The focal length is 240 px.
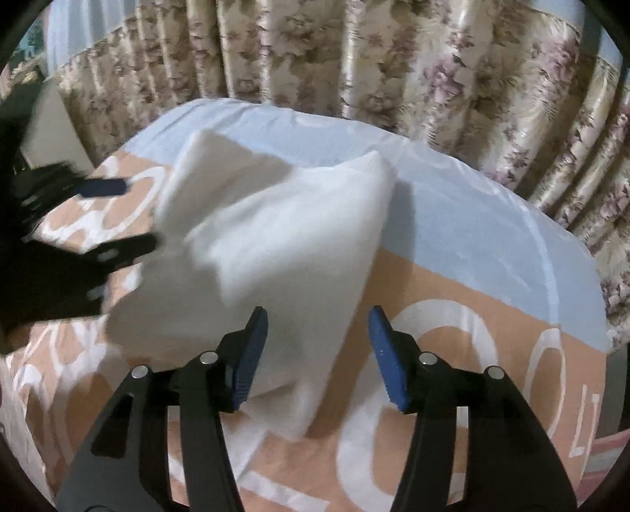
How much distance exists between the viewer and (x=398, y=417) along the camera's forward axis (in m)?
0.154

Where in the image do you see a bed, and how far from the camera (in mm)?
(492, 221), 275 mm

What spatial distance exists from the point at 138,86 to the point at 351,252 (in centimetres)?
127.0

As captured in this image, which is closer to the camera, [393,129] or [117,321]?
[117,321]

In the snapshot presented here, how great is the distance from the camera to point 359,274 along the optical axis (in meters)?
0.186

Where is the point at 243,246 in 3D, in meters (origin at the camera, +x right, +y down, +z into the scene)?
(-0.056, -0.004, 0.185)

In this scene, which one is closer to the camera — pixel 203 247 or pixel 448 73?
pixel 203 247

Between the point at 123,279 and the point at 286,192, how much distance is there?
0.681 feet

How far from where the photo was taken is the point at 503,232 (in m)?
0.265

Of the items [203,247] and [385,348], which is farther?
[203,247]

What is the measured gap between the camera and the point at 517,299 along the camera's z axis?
21.0cm

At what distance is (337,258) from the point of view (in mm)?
184

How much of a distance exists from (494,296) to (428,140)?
0.396 metres

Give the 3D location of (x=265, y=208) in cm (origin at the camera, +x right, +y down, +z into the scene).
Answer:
(-4.4, -3.9, 21.0)

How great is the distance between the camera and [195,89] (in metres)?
0.678

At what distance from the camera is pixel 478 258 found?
0.241 meters

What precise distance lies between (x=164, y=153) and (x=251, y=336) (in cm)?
39.5

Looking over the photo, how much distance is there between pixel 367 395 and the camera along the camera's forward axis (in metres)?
0.166
